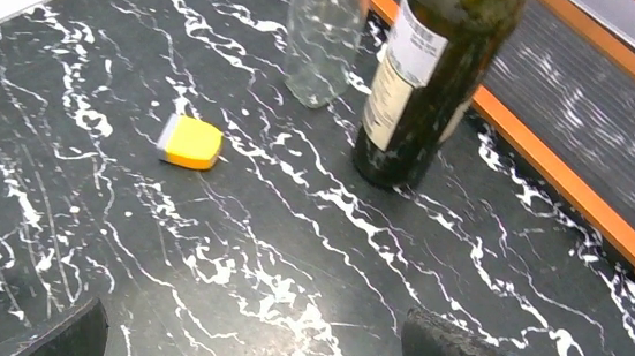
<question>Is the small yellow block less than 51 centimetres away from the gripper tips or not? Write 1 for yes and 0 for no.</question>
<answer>1</answer>
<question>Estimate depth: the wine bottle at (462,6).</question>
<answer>29.3 centimetres</answer>
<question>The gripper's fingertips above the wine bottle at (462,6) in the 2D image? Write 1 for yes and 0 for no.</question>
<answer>0</answer>
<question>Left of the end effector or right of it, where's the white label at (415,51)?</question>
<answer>Right</answer>
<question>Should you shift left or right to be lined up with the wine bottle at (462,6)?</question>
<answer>Right</answer>
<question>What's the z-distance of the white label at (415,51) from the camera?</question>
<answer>32.5 centimetres</answer>
